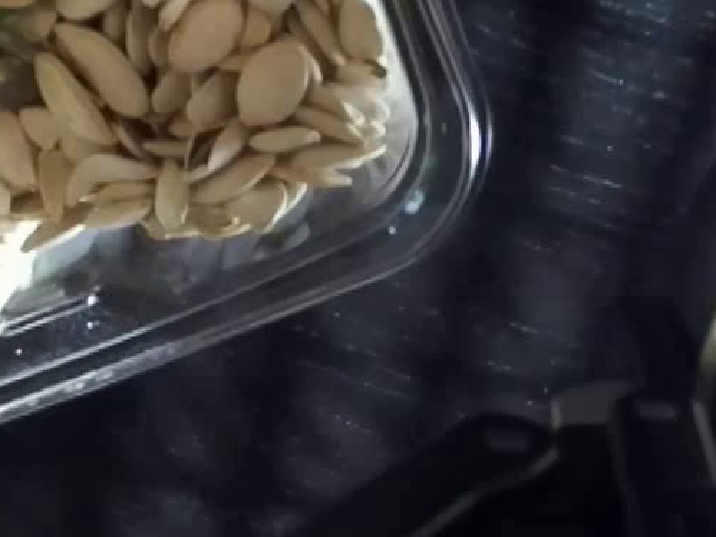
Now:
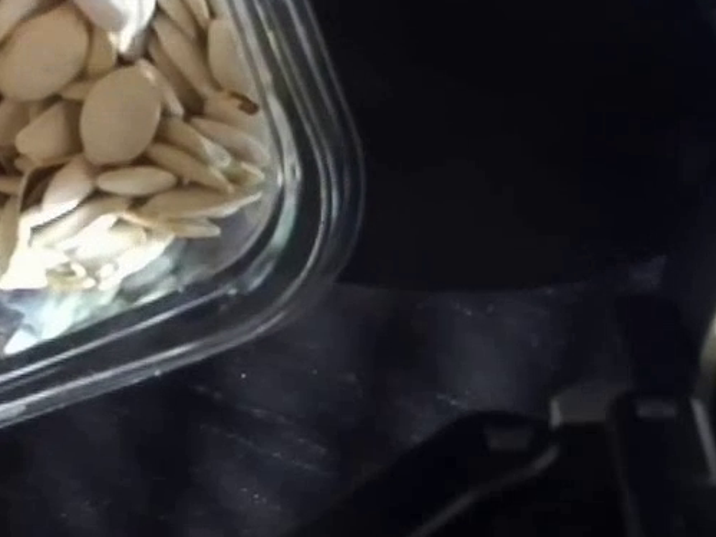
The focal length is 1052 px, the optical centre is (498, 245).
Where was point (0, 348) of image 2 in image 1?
[170, 290]
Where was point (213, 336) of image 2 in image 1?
[362, 270]
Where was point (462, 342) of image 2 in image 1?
[531, 275]
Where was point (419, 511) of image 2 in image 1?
on the gripper
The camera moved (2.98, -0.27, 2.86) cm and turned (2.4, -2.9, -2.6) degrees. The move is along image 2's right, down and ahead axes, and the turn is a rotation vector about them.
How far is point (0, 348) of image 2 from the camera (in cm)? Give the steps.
In image 1: (170, 290)
Lens distortion: small
Without the rotation = (170, 290) rotated by (-2.4, 2.9, 2.6) degrees = (224, 320)
Parallax in x = 224 − 0 = 224 px
Pixels from centre = 224 − 498 = -274 px
Depth = (focal length × move right − pixels from centre × move ahead) / parallax = (1052 × 2.98 − (-274) × 2.86) / 224 = (3134.96 − (-783.64)) / 224 = 3918.6 / 224 = 17.5 cm
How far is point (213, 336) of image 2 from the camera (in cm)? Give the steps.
In image 1: (362, 270)
Lens distortion: small
Without the rotation = (362, 270) rotated by (-2.4, 2.9, 2.6) degrees = (414, 309)
Parallax in x = 414 − 213 = 201 px
Pixels from centre = 414 − 498 = -84 px
Depth = (focal length × move right − pixels from centre × move ahead) / parallax = (1052 × 2.98 − (-84) × 2.86) / 201 = (3134.96 − (-240.24)) / 201 = 3375.2 / 201 = 16.8 cm
